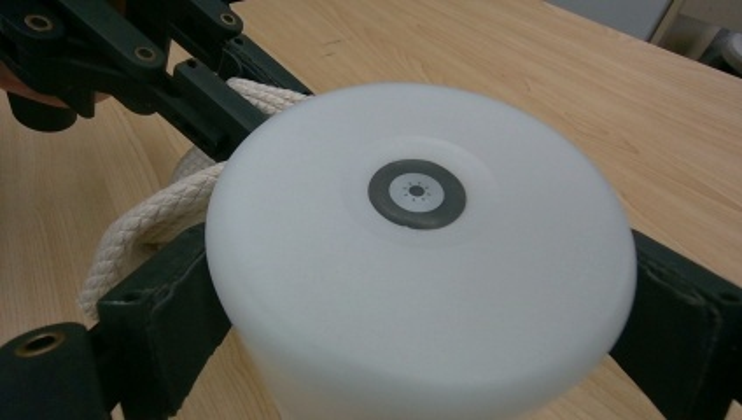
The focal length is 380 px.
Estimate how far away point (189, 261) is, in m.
0.068
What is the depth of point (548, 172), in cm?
7.4
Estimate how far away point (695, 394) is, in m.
0.062
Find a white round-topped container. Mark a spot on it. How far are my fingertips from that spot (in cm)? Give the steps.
Where the fingertips would meet: pixel (400, 231), depth ≈ 11.2 cm
White round-topped container: pixel (429, 303), depth ≈ 5.5 cm
Forward = object depth - fingertip depth = 5.5 - 11.2 = -5.7 cm
Right of the fingertips ≈ 0.0 cm
Down from the fingertips ≈ 0.7 cm
Total distance = √(forward² + right² + down²) = √((-5.7)² + 0.0² + 0.7²) = 5.7 cm
